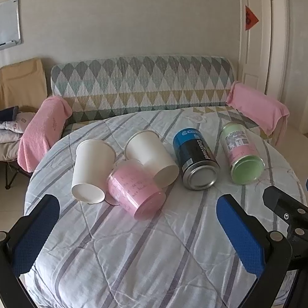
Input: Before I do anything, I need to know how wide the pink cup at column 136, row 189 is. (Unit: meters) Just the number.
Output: 0.058
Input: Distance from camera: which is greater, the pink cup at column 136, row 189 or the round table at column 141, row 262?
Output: pink cup
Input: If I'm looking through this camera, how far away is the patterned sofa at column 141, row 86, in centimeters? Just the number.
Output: 138.8
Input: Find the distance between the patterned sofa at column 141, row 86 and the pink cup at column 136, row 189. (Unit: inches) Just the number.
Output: 49.0
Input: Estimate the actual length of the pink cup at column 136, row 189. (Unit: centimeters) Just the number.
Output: 8.4
